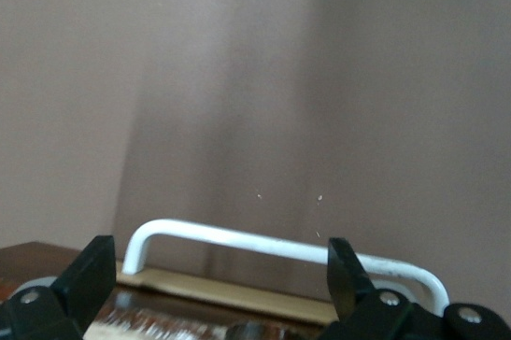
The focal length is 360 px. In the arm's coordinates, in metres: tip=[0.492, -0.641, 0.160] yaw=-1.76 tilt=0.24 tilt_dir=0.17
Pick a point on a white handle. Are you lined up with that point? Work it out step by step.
White handle: pixel (183, 229)
Spot straight below the gripper: (249, 212)
Error right in the image ~ -0.042 m
Error up in the image ~ -0.002 m
Image right, in the arm's axes = (cos(yaw), sin(yaw)) = (cos(-1.76), sin(-1.76)) = (-0.188, -0.982)
Image up, in the arm's axes = (-sin(yaw), cos(yaw)) = (0.982, -0.188)
Move = error right * image right + error up * image up = -0.042 * (-0.188, -0.982) + (-0.002) * (0.982, -0.188) = (0.006, 0.042) m
New position = tip + move = (0.492, -0.641) + (0.006, 0.042) = (0.498, -0.599) m
Length of the move = sqrt(0.006**2 + 0.042**2) = 0.042 m
Lined up (within 0.02 m)? 0.042 >= 0.02, so no
